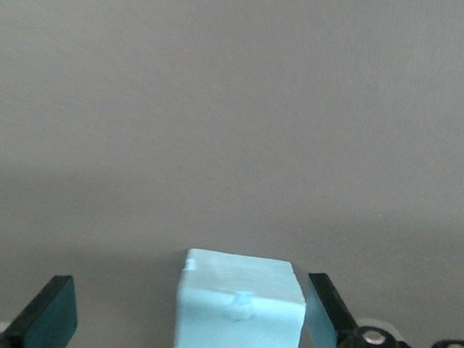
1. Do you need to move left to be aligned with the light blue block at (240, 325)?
no
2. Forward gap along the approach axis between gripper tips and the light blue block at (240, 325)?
3.0 cm
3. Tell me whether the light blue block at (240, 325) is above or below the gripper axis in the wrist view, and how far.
2.8 cm down
